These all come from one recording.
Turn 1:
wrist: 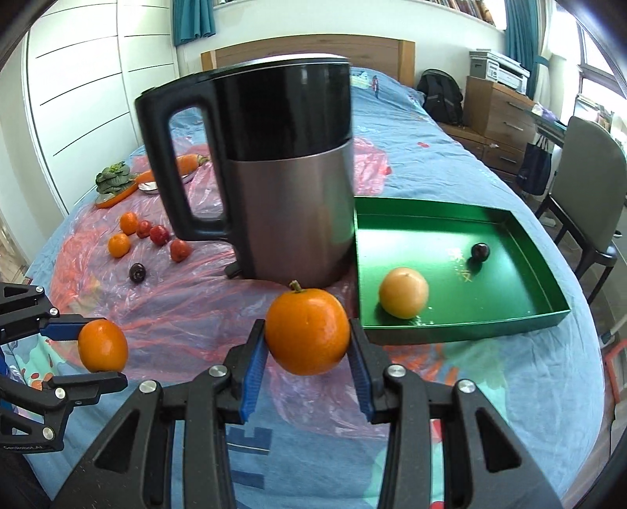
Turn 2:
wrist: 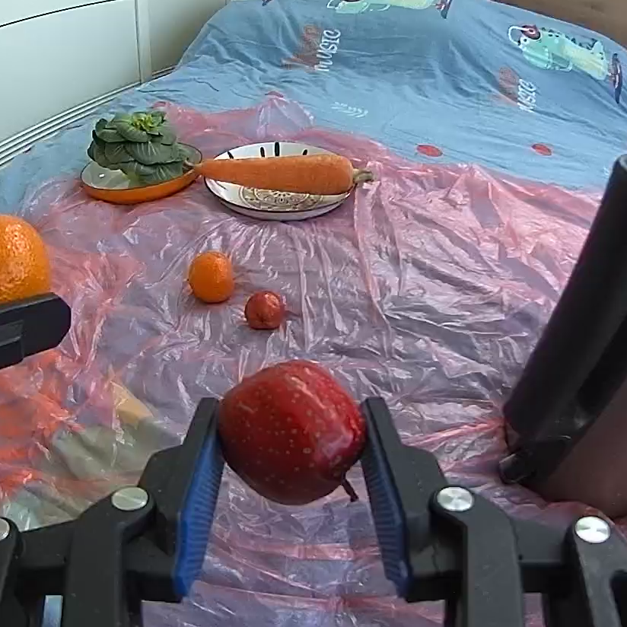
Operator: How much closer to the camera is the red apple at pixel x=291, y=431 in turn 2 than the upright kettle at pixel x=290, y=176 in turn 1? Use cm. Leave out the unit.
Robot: 7.9
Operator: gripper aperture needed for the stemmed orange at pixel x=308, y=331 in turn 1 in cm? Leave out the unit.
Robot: 4.0
